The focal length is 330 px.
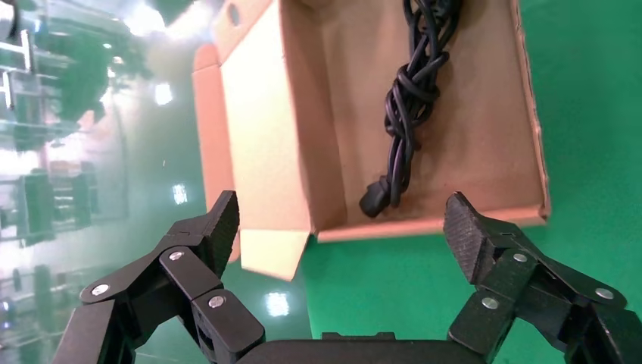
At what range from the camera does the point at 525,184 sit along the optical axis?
0.24 meters

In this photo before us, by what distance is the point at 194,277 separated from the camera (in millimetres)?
97

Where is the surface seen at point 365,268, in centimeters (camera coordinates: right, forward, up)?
(4.4, 33.2, -8.3)

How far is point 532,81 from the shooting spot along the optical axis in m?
0.24

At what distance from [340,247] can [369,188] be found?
82 millimetres

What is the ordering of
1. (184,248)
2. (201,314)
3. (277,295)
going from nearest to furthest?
(201,314)
(184,248)
(277,295)

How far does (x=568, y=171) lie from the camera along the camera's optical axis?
9.01 inches

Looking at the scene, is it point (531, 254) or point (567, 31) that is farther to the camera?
point (567, 31)

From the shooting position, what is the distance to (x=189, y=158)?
1.727ft

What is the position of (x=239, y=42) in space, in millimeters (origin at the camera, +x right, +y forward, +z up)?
(-98, 390, 171)

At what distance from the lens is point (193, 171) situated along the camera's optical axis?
523mm

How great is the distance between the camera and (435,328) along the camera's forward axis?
0.952 feet

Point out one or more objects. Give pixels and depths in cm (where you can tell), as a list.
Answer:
- cord (409, 99)
- box wall (424, 226): 24.9 cm

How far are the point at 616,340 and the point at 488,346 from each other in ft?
0.11

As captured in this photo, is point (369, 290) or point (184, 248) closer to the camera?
point (184, 248)

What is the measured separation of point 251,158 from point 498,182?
10.50 inches

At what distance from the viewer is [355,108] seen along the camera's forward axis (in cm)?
32.3

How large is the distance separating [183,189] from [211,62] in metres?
0.21
